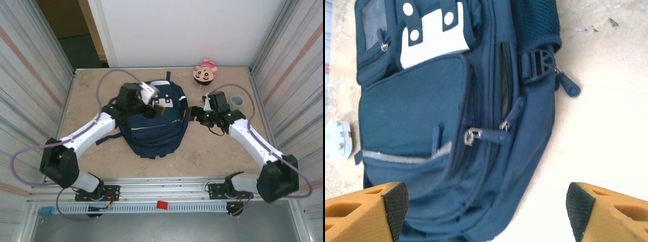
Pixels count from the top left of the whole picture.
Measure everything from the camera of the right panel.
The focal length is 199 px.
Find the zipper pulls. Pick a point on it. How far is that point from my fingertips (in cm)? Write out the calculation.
Where the fingertips would meet: pixel (486, 191), depth ≈ 9.4 cm
Zipper pulls: pixel (499, 136), depth ≈ 17.9 cm
Forward = object depth - fingertip depth = 17.9 - 9.4 = 8.5 cm
Right of the fingertips ≈ 1.2 cm
Down from the fingertips ≈ -1.9 cm
Distance = √(forward² + right² + down²) = √(8.5² + 1.2² + (-1.9)²) = 8.8 cm
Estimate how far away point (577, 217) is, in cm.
8.4
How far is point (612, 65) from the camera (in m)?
0.20
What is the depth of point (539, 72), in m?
0.19
